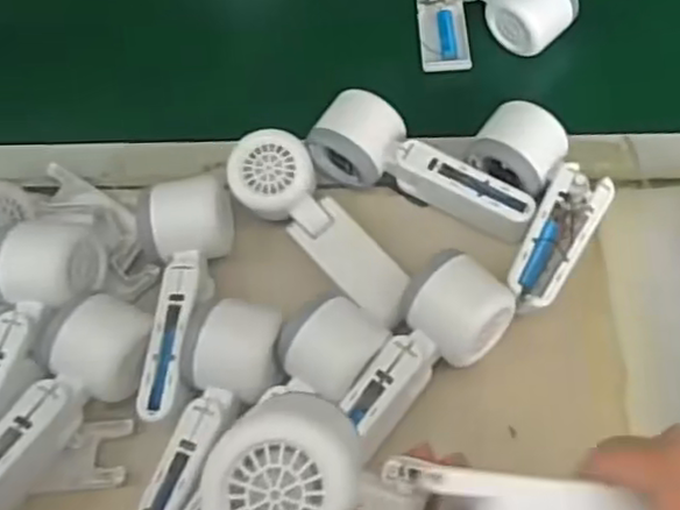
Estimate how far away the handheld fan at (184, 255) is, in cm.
49.5
